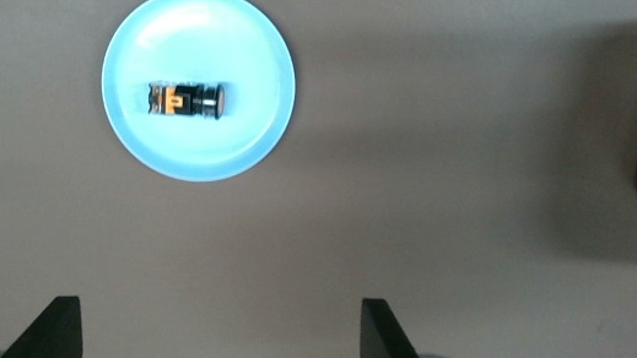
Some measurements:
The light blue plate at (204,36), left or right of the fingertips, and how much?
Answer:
Left: 1.4 inches.
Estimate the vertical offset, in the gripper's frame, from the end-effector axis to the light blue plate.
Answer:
Up: 5.5 inches.
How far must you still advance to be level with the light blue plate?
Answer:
12.0 inches.
